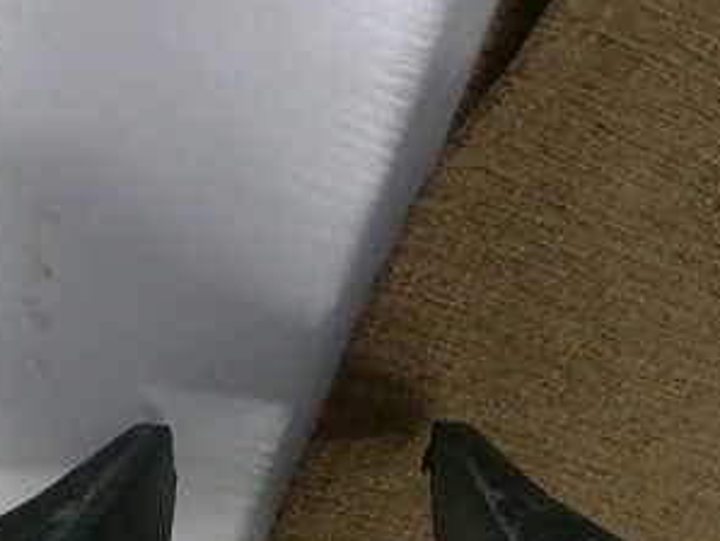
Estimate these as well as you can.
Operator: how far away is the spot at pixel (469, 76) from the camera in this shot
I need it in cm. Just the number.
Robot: 13.6
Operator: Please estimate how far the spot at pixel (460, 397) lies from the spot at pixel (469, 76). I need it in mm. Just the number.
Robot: 53
